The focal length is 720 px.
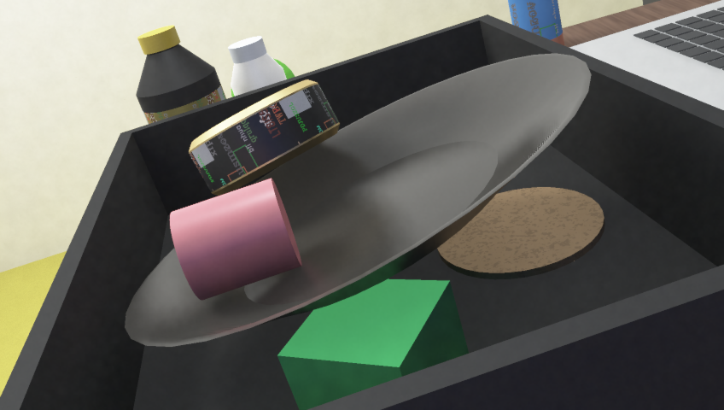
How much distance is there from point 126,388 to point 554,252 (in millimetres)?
223

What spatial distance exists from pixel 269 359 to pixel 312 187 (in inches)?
4.37

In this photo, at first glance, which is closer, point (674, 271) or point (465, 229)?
point (674, 271)

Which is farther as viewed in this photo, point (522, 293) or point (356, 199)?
point (356, 199)

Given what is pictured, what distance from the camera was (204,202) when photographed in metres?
0.319

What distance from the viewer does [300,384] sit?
0.271 meters

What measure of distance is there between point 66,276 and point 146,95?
0.251m

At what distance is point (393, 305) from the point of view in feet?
0.906

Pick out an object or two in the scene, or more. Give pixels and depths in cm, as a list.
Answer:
- can (264,137): 37.9 cm
- cylinder (234,239): 30.6 cm
- block (372,340): 26.0 cm
- coaster (525,234): 38.8 cm

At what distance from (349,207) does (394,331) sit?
12.2cm

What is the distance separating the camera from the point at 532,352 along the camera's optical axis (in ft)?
0.650

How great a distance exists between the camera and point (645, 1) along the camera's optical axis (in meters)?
2.251

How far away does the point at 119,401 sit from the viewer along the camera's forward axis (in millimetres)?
337

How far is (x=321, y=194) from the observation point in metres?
0.416

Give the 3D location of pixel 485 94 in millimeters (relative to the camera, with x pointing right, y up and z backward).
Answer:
(66, 59, -385)

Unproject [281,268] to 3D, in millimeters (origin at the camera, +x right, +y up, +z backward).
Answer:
(-36, -28, -318)

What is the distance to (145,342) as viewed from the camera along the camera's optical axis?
28.1 cm

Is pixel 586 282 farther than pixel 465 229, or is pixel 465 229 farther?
pixel 465 229
